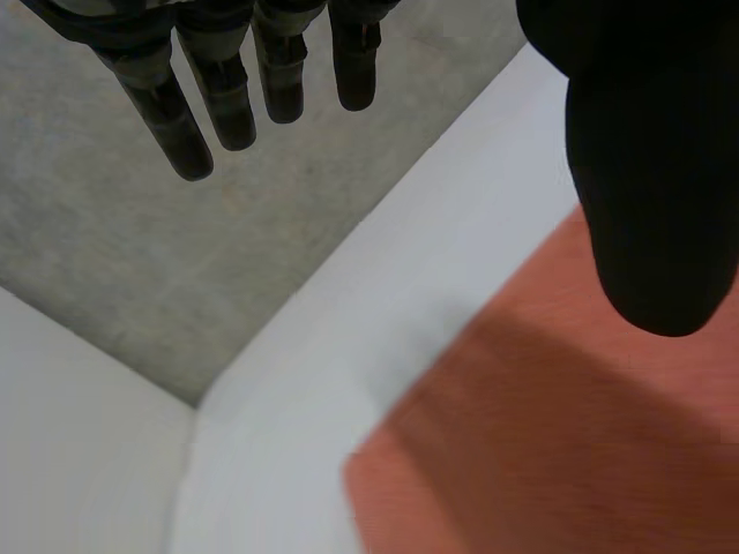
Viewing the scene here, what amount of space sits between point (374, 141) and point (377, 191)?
2.66 inches

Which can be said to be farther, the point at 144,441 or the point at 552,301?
the point at 144,441

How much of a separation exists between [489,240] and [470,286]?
47 millimetres

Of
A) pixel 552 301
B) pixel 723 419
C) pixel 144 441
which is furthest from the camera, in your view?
pixel 144 441

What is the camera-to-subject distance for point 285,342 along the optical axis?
1.743 feet

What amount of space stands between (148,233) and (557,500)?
1.811 ft

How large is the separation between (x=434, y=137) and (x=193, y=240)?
36.0cm

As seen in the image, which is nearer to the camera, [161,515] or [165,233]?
[161,515]

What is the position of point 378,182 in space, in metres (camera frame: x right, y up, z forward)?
(0.011, 0.138, 0.638)

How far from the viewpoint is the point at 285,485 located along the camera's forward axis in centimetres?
32.5

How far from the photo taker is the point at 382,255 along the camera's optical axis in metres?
0.49

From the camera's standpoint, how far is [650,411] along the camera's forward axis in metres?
0.18

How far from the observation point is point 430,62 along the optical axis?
2.017 ft

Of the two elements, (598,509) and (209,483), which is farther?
(209,483)

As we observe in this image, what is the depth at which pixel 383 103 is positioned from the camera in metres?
0.61

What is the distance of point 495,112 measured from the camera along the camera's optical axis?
1.749 feet

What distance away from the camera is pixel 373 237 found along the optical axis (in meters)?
0.55

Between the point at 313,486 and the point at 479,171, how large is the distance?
0.33m

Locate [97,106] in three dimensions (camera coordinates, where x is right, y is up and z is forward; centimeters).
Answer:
(-31.8, 20.3, 52.3)

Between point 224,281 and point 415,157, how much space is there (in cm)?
31.6

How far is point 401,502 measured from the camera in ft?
0.78

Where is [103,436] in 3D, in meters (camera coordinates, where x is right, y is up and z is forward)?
(-0.270, -0.158, 0.453)

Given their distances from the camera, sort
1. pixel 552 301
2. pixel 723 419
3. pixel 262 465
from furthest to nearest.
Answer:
pixel 262 465 > pixel 552 301 > pixel 723 419
